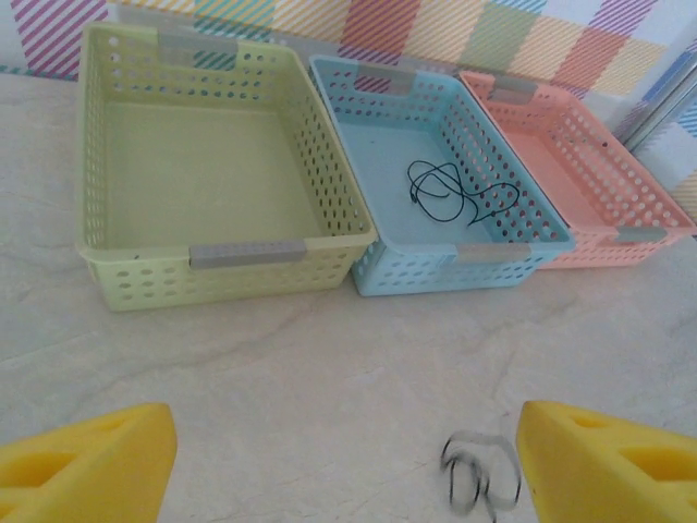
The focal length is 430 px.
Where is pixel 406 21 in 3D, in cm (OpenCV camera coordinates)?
(8.1, -30.5, 53.6)

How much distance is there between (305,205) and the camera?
44.5cm

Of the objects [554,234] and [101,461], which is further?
[554,234]

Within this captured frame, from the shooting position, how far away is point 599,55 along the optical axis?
2.117 ft

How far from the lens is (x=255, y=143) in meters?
0.486

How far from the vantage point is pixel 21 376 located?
27.7 centimetres

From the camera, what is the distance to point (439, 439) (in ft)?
1.090

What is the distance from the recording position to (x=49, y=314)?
30.7 centimetres

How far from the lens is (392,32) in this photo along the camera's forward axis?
0.543 metres

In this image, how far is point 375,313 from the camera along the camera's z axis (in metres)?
0.390

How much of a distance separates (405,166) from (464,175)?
77 millimetres

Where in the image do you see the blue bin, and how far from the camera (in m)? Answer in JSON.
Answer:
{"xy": [414, 272], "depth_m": 0.375}

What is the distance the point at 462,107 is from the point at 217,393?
451mm

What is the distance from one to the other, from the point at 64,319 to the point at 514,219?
1.419 ft

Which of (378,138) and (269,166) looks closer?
(269,166)

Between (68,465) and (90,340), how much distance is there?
27.5cm

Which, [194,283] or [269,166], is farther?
[269,166]

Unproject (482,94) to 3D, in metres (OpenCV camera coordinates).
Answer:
(0.201, -0.241, 0.608)
